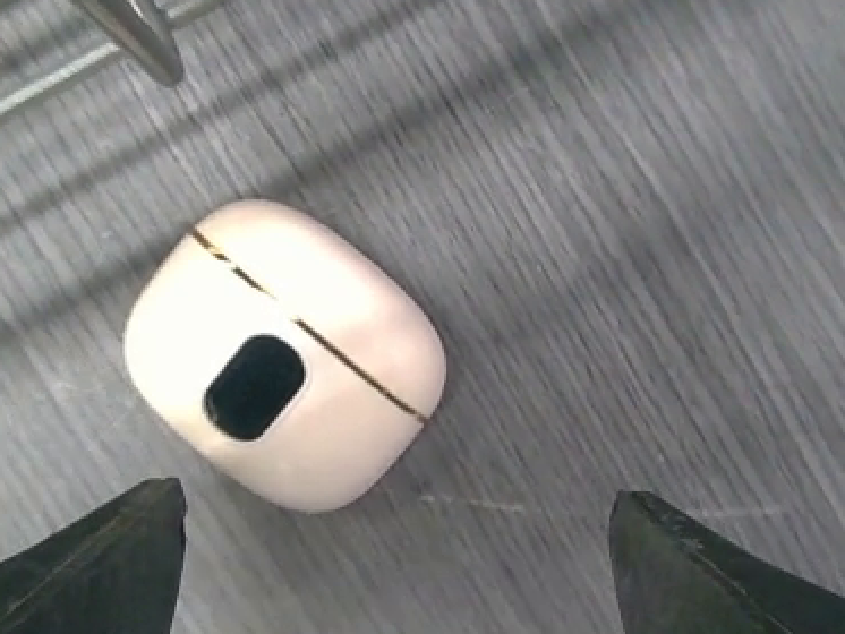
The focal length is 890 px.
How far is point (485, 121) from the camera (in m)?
0.167
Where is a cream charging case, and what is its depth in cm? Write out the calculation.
Location: (277, 347)
Edge pixels: (165, 260), (401, 451)
Apparent span = √((401 − 165)² + (451 − 260)²) = 304 px
Real span ≈ 5.2 cm
Distance = focal length × real span / apparent span = 890 × 5.2 / 304 = 15.2 cm
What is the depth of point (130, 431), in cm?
17.2
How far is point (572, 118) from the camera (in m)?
0.167
